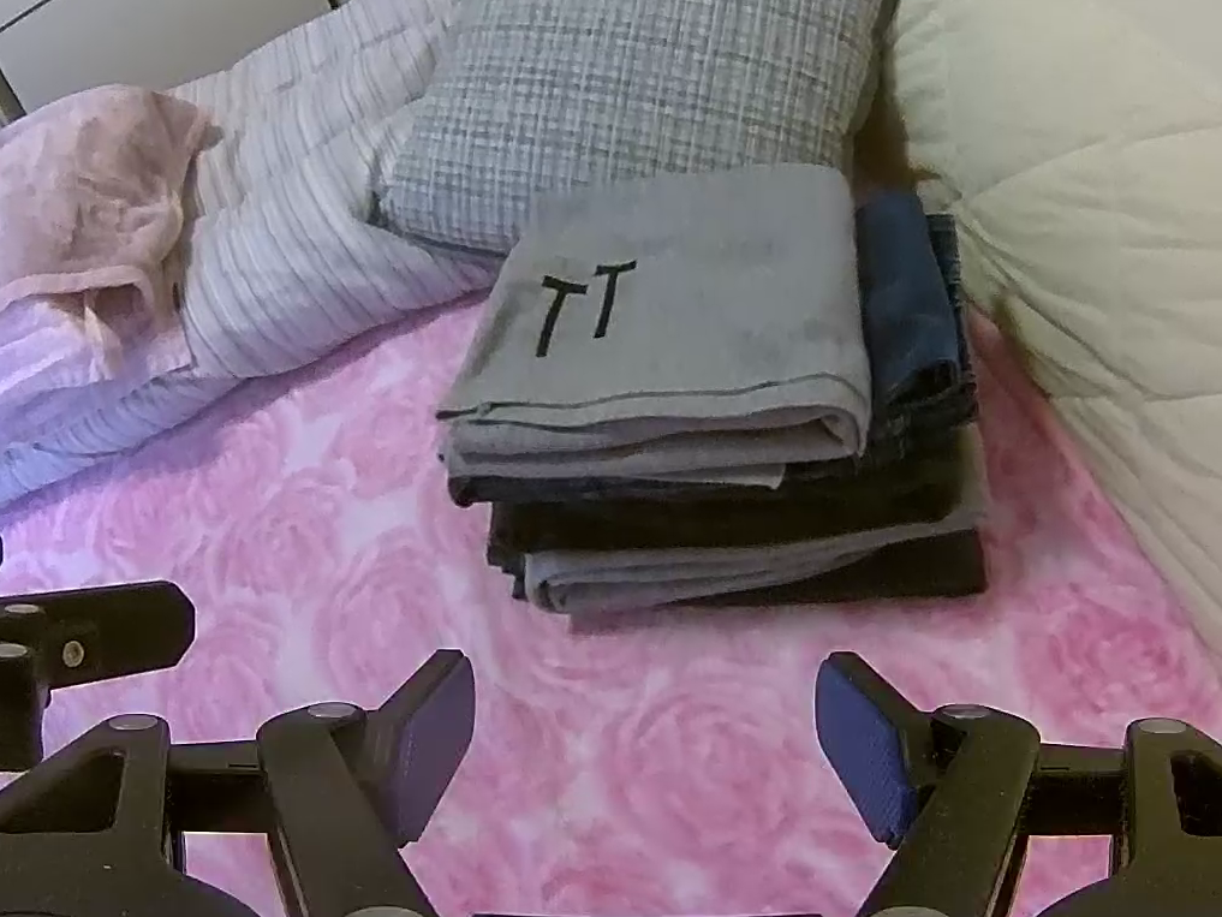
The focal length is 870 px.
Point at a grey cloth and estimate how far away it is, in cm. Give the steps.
Position in the image: (663, 326)
Edges: (468, 355), (860, 315)
Apparent size = √((860 − 468)² + (355 − 315)²) = 394 px
Actual size ≈ 22.6 cm
Depth = focal length × actual size / apparent size = 870 × 22.6 / 394 = 49.9 cm
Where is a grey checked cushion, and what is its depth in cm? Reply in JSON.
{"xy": [637, 28], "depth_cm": 65.3}
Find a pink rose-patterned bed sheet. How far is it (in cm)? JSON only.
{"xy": [644, 766], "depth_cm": 48.0}
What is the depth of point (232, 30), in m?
1.783
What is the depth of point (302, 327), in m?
0.753
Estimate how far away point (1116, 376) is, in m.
0.472
